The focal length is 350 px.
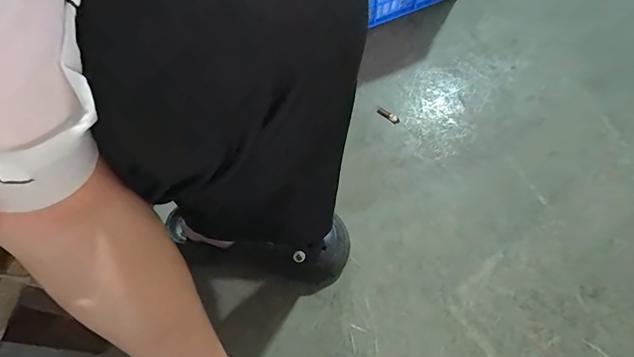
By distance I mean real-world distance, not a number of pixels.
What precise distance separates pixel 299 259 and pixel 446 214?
10.14 inches

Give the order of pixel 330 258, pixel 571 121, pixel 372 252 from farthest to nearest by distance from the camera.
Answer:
pixel 571 121 > pixel 372 252 > pixel 330 258

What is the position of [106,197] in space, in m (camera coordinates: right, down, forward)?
(-0.132, 0.012, 0.219)

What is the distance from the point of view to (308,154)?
32.7 cm

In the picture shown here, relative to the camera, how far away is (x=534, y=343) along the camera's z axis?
49.6cm

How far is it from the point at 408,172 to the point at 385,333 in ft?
0.833

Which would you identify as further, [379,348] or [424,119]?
[424,119]

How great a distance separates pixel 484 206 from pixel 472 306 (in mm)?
158

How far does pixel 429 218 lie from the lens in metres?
0.563

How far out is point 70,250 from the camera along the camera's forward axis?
0.217m

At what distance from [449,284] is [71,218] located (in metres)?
0.487

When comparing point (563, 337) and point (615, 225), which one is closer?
point (563, 337)

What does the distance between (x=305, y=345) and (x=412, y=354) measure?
15.1 cm

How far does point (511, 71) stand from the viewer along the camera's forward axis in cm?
65.6

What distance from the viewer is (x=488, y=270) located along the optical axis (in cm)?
52.3

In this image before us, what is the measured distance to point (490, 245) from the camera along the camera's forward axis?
0.537 meters

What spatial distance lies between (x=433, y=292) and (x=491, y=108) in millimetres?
359

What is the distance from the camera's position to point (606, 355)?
48.9 cm

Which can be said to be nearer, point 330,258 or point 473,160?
point 330,258

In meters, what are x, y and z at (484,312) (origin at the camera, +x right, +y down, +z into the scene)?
(0.244, 0.194, 0.506)

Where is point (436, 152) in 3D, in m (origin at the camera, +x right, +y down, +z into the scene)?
(0.205, -0.044, 0.595)

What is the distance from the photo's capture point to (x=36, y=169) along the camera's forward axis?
6.64 inches

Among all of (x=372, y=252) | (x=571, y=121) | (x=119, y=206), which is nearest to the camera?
(x=119, y=206)
